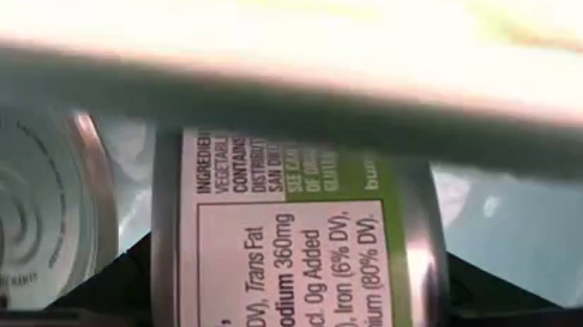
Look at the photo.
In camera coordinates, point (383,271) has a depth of six centimetres.
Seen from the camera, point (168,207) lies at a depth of six centimetres.
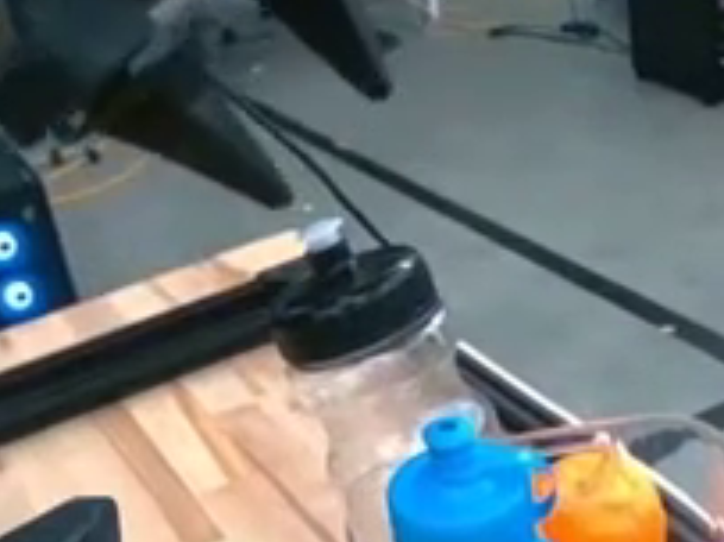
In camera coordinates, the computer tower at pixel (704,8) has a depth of three hundred forty-nine centimetres.
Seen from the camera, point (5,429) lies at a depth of eighty centimetres.
